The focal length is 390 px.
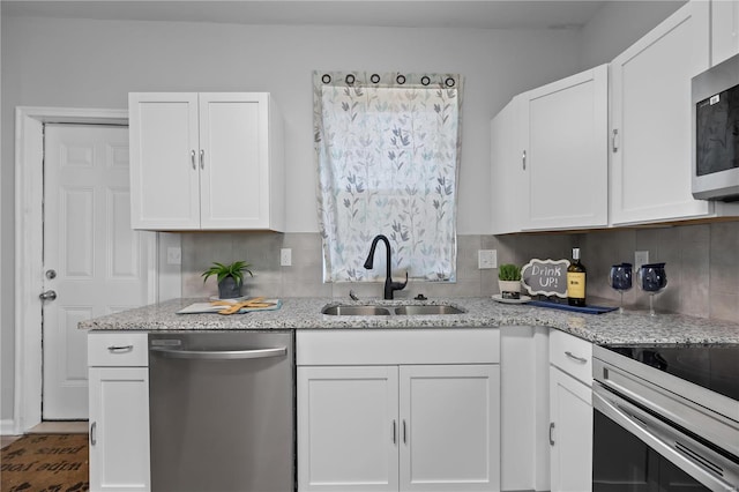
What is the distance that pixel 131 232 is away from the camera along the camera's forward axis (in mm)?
2637

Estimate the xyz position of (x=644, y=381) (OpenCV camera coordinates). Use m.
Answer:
(0.78, 0.39, 1.12)

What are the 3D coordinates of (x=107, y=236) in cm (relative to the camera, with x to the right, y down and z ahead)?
(-175, -7, 263)

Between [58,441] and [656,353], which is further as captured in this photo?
[58,441]

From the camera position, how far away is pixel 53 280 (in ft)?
8.55

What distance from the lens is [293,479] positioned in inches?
68.9

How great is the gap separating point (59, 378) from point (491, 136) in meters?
3.26

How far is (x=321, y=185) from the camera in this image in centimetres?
252

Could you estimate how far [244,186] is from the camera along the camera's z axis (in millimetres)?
2137

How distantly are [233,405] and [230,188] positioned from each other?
1104 millimetres

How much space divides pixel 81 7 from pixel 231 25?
0.87 metres

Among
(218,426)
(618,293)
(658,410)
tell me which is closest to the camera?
(658,410)

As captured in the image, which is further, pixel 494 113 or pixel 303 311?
pixel 494 113

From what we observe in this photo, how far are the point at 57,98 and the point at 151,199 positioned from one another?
1111mm

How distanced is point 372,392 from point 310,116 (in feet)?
5.67

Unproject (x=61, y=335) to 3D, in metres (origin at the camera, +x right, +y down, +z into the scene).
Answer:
(-2.04, 0.59, 2.61)

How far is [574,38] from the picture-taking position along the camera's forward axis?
2.60 metres

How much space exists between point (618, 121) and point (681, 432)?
4.31ft

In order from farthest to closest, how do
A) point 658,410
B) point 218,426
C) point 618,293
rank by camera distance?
point 618,293 > point 218,426 > point 658,410

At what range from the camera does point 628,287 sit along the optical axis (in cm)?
181

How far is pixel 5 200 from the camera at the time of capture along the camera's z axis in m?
2.49

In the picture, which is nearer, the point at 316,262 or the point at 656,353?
the point at 656,353

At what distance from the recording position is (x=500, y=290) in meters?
2.41
